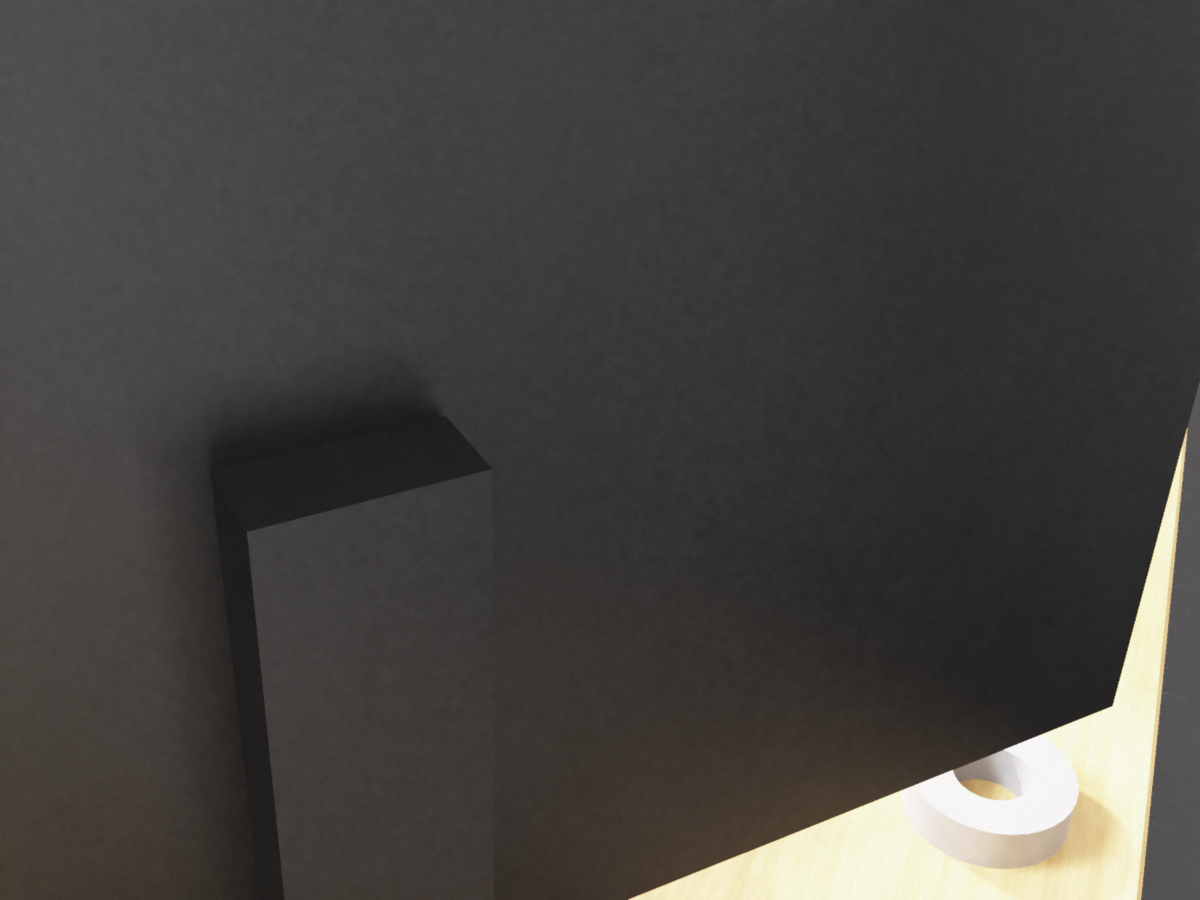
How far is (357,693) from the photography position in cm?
35.7

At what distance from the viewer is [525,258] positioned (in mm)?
354

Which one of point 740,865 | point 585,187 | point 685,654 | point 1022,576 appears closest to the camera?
point 585,187

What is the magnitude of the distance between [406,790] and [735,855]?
16.1 cm

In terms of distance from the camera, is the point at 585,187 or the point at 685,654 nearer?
the point at 585,187

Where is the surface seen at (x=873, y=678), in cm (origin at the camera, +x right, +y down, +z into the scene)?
(8.5, 7.1, 49.4)

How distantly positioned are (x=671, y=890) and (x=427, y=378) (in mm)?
322

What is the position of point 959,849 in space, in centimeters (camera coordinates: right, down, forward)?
(14.2, 15.8, 62.7)

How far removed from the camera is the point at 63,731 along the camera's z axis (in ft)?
1.166

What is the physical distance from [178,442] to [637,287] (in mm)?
112

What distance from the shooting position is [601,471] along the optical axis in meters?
0.396

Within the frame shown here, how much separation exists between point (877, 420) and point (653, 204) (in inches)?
4.27

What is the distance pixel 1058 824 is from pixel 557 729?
0.914ft

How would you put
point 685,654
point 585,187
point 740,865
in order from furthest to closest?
1. point 740,865
2. point 685,654
3. point 585,187

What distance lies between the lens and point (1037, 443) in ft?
1.564

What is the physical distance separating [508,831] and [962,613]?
0.161 meters

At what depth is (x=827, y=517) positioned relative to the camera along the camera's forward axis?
447 millimetres

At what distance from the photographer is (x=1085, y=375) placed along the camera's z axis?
1.549 feet

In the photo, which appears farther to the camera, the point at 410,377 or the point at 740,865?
the point at 740,865

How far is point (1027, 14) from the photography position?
392 mm

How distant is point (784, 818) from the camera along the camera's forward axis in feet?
1.664

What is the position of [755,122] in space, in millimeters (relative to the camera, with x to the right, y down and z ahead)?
(36, -76, 367)
